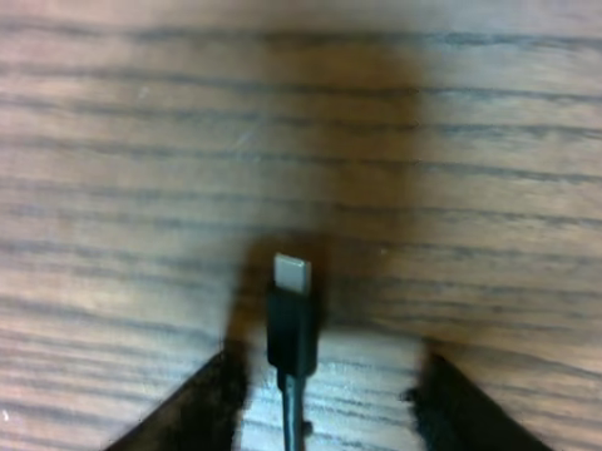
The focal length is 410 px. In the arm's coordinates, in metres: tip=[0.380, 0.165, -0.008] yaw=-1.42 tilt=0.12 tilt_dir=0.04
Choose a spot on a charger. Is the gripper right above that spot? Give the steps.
Charger: pixel (294, 312)
Spot straight below the gripper: (336, 364)
Error right in the picture ≈ -0.009 m
Error up in the picture ≈ 0.016 m
Picture right, in the arm's axes = (cos(yaw), sin(yaw)) = (cos(-1.42), sin(-1.42)) = (0.150, -0.989)
Picture up, in the arm's axes = (-sin(yaw), cos(yaw)) = (0.989, 0.150)
Move = error right × picture right + error up × picture up = -0.009 × (0.150, -0.989) + 0.016 × (0.989, 0.150) = (0.014, 0.011) m
Goal = tip + move = (0.380, 0.165) + (0.014, 0.011) = (0.394, 0.176) m
Distance to move = √(0.014² + 0.011²) = 0.018 m
Lined up (within 0.02 m)? 0.018 < 0.02, so yes
